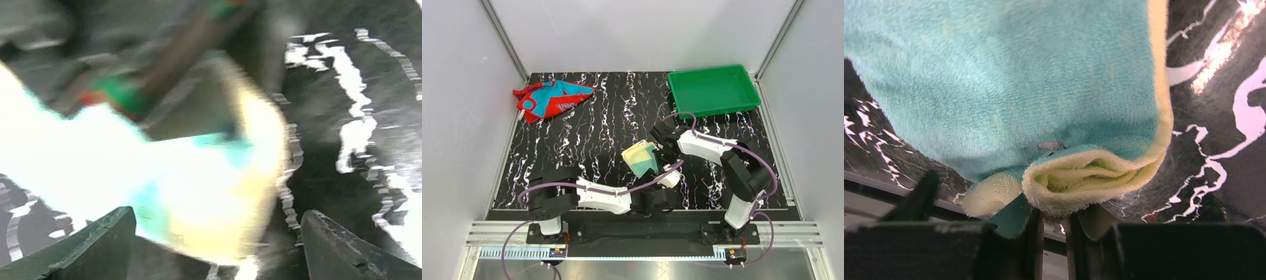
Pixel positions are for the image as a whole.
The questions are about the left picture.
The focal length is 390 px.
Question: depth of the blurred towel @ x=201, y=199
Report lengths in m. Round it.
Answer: The camera is 0.15 metres from the blurred towel @ x=201, y=199.

